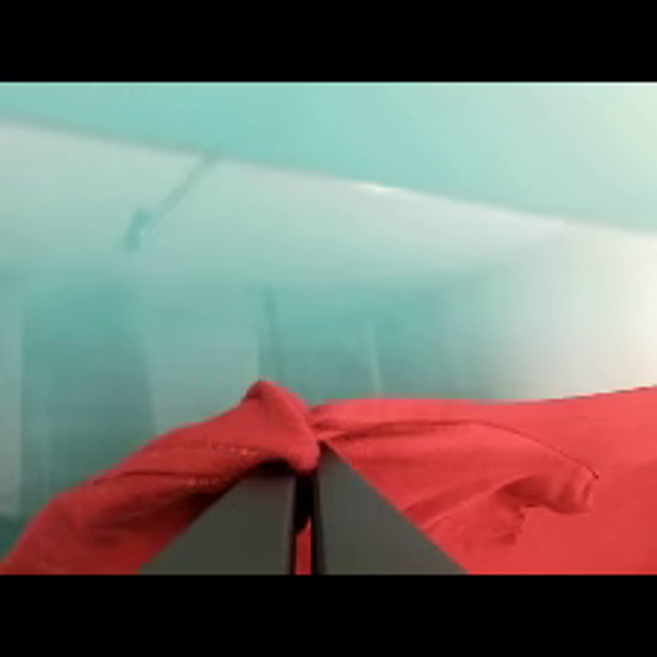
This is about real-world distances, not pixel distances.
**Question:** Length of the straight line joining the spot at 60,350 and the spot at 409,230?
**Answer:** approx. 10.0 inches

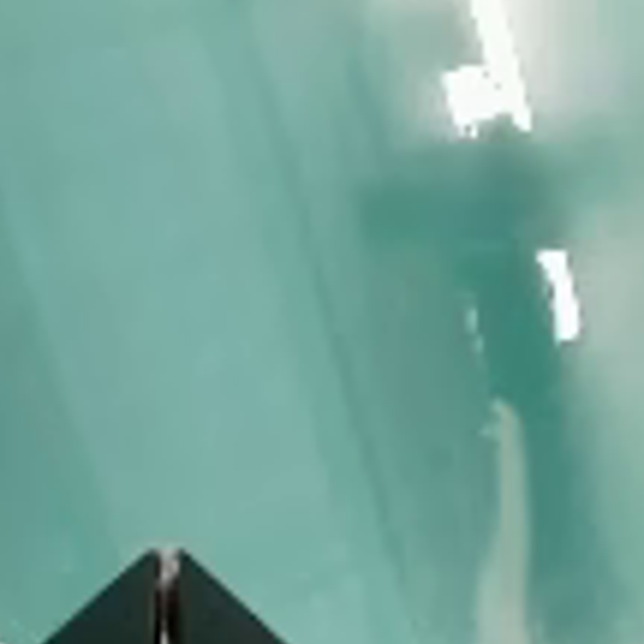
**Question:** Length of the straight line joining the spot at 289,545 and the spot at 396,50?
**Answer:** approx. 6.0 inches

